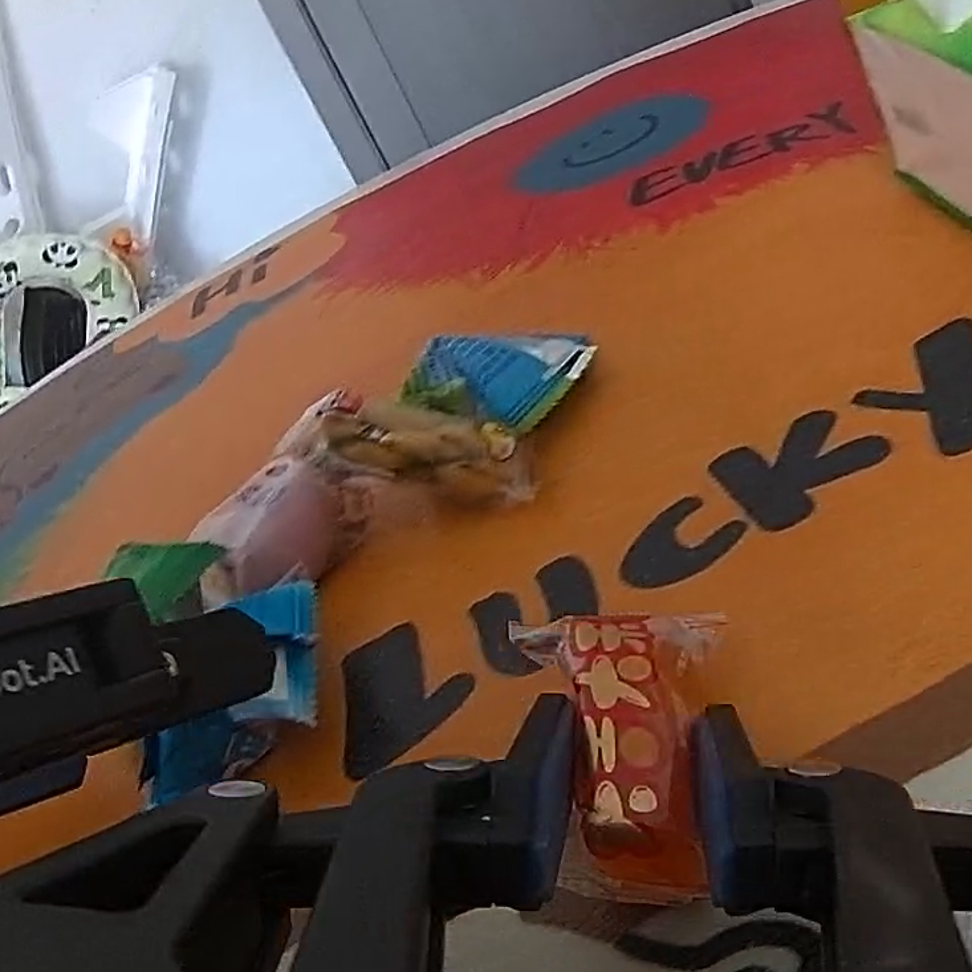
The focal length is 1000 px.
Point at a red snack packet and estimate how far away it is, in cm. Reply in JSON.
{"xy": [629, 740], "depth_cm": 12.3}
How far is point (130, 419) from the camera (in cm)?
41.0
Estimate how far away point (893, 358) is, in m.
0.239
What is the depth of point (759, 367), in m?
0.257
